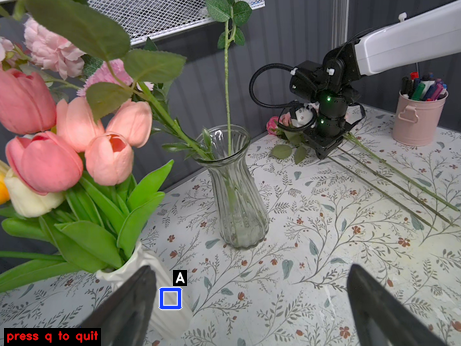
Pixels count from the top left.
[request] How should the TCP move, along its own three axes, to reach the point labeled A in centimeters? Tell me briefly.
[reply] Shift 10.7 cm to the left, 21.4 cm down and 11.8 cm forward.
